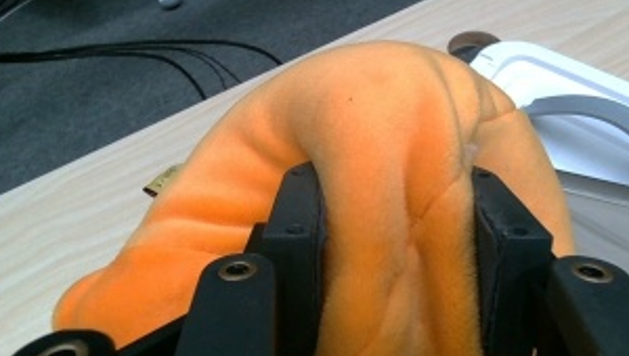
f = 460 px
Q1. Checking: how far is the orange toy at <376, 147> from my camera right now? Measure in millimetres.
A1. Somewhere near 91 mm.

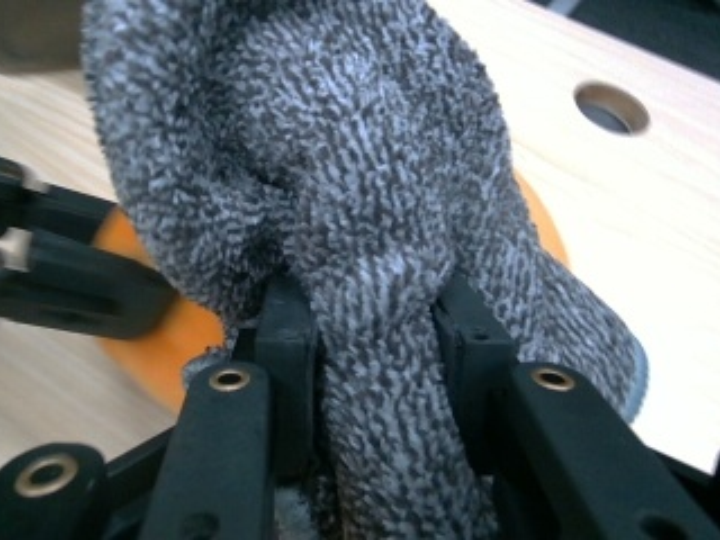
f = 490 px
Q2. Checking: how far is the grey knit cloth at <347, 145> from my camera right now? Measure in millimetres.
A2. Somewhere near 76 mm.

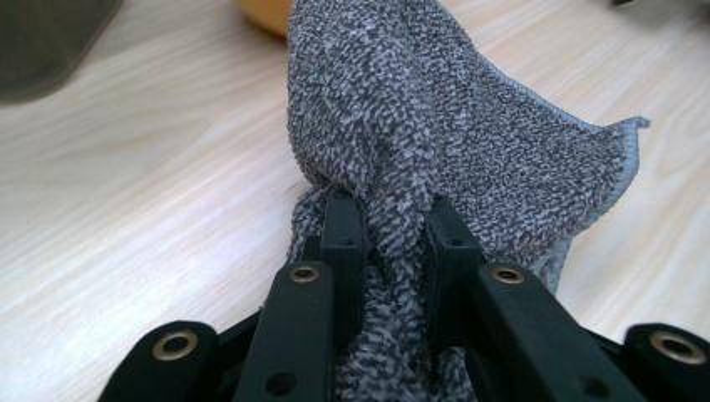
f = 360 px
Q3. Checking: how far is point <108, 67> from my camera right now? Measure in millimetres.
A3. Somewhere near 197 mm.

